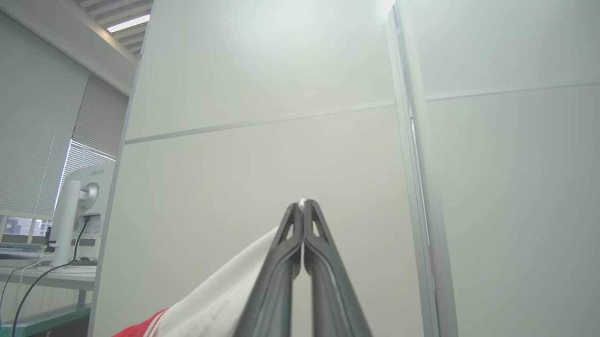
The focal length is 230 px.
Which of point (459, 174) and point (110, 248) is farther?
point (110, 248)

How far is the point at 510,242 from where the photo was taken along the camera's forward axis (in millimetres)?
398

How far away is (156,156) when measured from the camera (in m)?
0.63

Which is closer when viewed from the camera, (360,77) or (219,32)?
(360,77)

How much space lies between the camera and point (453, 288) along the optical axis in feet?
1.32

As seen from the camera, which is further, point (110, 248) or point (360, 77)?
point (110, 248)

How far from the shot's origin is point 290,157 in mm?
537

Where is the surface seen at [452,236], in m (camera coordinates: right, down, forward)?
(0.283, 0.091, 0.421)

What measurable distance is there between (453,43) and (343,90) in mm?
262

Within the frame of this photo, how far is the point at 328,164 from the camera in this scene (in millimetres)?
511

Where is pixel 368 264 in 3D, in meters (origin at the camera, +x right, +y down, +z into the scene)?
(0.136, 0.149, 0.448)

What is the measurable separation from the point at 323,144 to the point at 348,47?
10.25 inches

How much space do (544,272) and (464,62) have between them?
440 millimetres

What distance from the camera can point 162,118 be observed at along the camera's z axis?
2.141ft

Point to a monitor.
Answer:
(92, 186)

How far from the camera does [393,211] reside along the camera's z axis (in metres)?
0.46

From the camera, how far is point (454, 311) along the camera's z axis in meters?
0.39

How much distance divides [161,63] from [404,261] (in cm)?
86.0
